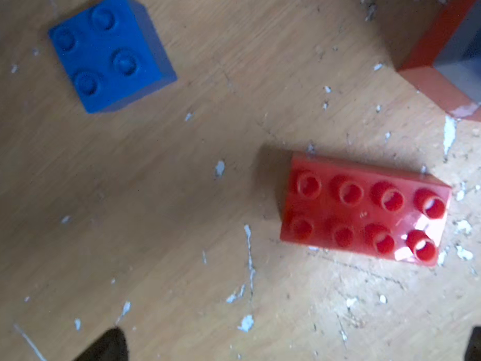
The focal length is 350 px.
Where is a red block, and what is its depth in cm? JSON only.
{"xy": [358, 209], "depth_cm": 13.5}
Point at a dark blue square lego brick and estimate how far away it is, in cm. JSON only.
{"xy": [109, 48], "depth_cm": 12.7}
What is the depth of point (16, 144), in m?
0.151
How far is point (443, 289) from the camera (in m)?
0.163
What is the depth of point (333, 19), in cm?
14.4
